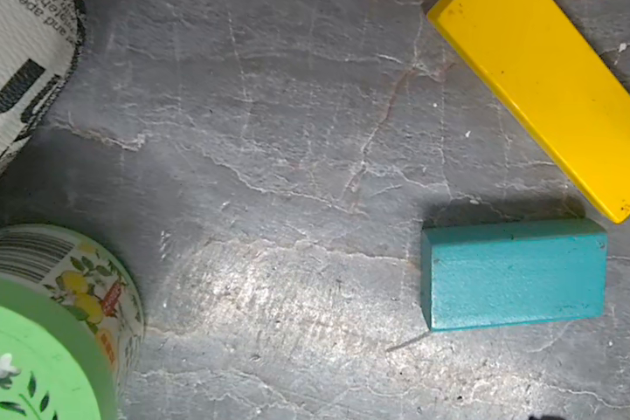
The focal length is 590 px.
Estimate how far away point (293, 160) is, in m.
0.19
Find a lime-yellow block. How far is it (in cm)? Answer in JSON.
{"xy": [501, 19], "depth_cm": 17.8}
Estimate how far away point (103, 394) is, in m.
0.14
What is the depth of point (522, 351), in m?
0.21
